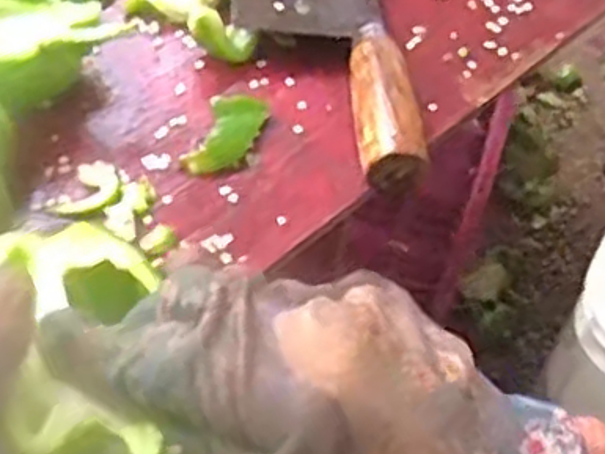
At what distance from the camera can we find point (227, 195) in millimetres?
454

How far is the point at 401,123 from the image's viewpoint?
1.467ft

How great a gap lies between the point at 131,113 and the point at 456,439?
292mm

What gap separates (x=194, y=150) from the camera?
1.531 ft

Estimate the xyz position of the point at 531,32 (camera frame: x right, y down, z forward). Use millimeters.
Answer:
(127, -109, 535)

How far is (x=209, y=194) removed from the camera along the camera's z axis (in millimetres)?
454

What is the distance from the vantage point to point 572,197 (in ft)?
2.938

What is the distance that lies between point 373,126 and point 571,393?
24.2 centimetres

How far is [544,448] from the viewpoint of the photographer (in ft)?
0.842

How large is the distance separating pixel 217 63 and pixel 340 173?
0.305 ft

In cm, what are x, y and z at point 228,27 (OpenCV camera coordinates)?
(-3.9, -10.5, 49.8)

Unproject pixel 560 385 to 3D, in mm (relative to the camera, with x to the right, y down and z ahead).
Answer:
(159, 98, 596)

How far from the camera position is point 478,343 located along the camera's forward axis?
78.6cm

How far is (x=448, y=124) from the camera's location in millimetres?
495

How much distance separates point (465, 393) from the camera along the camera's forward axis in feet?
0.843
